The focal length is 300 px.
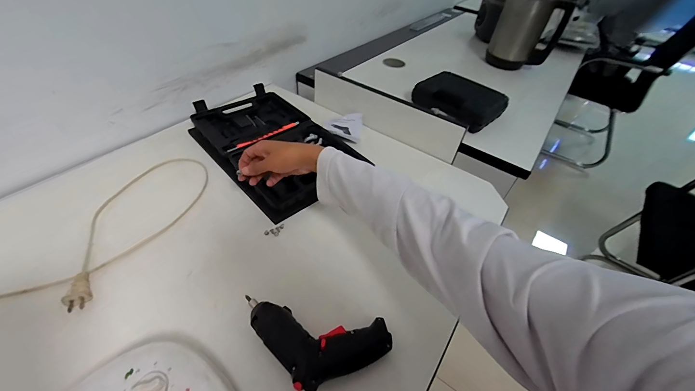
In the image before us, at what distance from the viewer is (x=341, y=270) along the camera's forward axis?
0.454m

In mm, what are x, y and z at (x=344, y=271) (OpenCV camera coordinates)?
(-5, 114, 453)

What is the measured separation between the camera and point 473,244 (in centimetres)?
29.8

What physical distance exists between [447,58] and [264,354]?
1.292 meters

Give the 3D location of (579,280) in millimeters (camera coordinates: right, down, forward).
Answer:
(171, 63, 223)

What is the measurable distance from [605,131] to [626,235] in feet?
4.369

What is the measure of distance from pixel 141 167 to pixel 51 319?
32.8 centimetres

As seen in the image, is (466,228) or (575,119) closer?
(466,228)

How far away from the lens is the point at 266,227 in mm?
504

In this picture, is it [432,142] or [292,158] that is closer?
[292,158]

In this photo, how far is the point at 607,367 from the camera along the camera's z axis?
205mm

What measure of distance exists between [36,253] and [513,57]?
1451mm

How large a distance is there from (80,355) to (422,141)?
0.670 metres

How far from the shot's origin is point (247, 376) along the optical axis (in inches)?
13.74

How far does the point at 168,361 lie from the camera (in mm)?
313

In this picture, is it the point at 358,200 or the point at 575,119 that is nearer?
the point at 358,200

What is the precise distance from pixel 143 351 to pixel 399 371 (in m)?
0.289

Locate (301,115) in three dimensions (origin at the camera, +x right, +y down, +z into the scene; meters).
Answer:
(-0.106, -0.185, 0.702)

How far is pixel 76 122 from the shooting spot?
23.38 inches

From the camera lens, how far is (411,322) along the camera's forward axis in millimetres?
405

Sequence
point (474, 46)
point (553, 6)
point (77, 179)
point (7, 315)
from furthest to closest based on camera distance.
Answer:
point (474, 46)
point (553, 6)
point (77, 179)
point (7, 315)

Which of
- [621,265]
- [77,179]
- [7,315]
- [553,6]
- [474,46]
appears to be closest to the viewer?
[7,315]

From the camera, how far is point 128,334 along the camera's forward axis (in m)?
0.379
